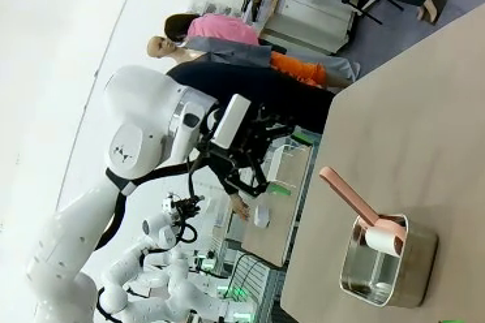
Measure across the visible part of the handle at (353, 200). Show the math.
Physical size: about 11.0 cm
Edge pixels: (322, 168), (376, 223)
Size in pixels = sqrt((376 - 322)^2 + (223 - 168)^2) = 77 px
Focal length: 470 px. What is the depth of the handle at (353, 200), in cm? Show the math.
Distance = focal length * physical size / size in pixels = 470 * 11.0 / 77 = 67.1 cm
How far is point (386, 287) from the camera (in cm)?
71.8
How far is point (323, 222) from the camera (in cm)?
107.3
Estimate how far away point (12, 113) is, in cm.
345.3
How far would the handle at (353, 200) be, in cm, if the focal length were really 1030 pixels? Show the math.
Distance = focal length * physical size / size in pixels = 1030 * 11.0 / 77 = 147.1 cm
